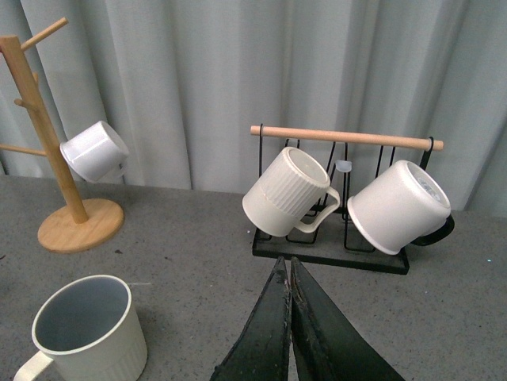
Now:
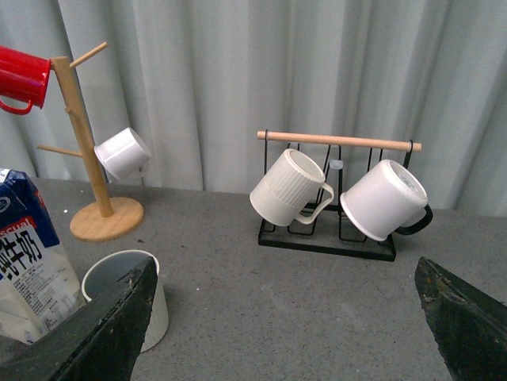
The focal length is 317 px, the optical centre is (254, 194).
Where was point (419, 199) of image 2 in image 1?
[441, 209]
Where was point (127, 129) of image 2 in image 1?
[99, 124]
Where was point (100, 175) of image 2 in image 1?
[69, 177]
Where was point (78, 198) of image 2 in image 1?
[50, 199]
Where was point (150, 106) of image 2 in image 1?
[127, 96]
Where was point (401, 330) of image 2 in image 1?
[420, 363]
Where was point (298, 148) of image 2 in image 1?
[298, 145]
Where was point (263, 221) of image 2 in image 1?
[258, 229]
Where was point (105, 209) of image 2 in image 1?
[78, 215]
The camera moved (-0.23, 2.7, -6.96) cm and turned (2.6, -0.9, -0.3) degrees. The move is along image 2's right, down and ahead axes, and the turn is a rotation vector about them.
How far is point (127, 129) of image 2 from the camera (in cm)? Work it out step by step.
Match in image 1: (99, 124)
Lens distortion: small
Without the rotation = (99, 124) rotated by (-2.6, 0.9, 0.3) degrees = (107, 139)
Disparity in x = 107 − 127 = -20 px
Pixels from centre = 107 − 254 = -147 px
Depth = (focal length × move right − pixels from centre × move ahead) ÷ disparity = (317 × (-0.23) − (-147) × (-6.96)) ÷ (-20) = (-72.91 − 1023.12) ÷ (-20) = -1096.03 ÷ (-20) = 54.8 cm
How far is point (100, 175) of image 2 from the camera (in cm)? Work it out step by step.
Match in image 1: (69, 177)
Lens distortion: small
Without the rotation = (69, 177) rotated by (-2.6, 0.9, 0.3) degrees = (76, 191)
Disparity in x = 76 − 100 = -24 px
Pixels from centre = 76 − 254 = -178 px
Depth = (focal length × move right − pixels from centre × move ahead) ÷ disparity = (317 × (-0.23) − (-178) × (-6.96)) ÷ (-24) = (-72.91 − 1238.88) ÷ (-24) = -1311.79 ÷ (-24) = 54.7 cm
